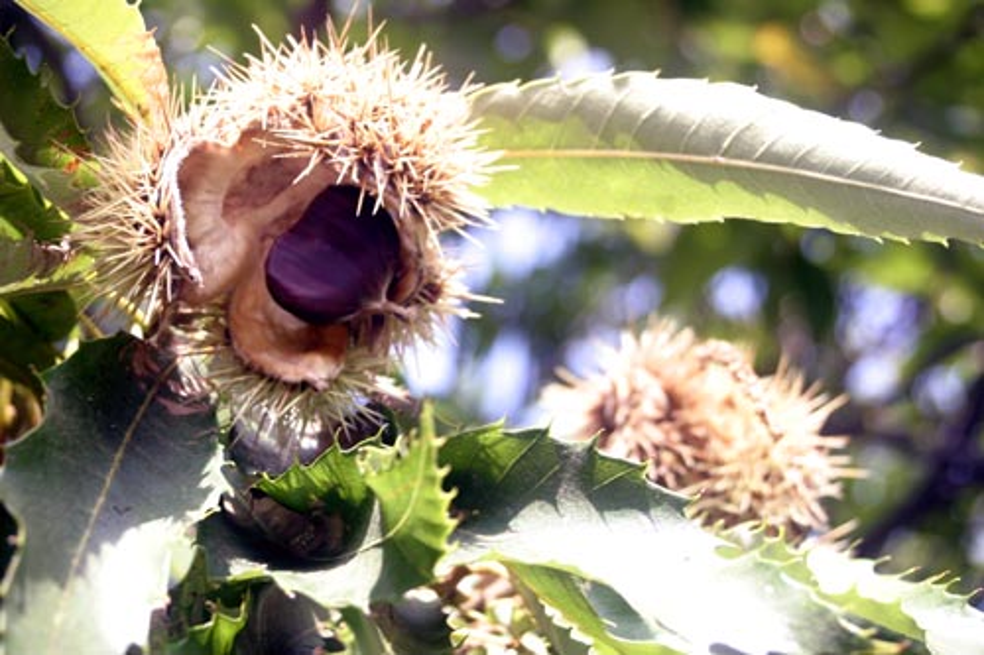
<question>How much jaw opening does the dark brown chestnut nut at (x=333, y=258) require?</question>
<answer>2.4 cm</answer>
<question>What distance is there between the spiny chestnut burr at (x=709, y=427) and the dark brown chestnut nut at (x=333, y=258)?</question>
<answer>11.4 cm</answer>
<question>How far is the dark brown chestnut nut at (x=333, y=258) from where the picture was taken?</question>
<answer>35.4 cm</answer>
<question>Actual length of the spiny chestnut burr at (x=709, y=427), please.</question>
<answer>6.2 cm</answer>
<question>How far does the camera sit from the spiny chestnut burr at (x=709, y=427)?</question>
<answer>43.3 cm</answer>
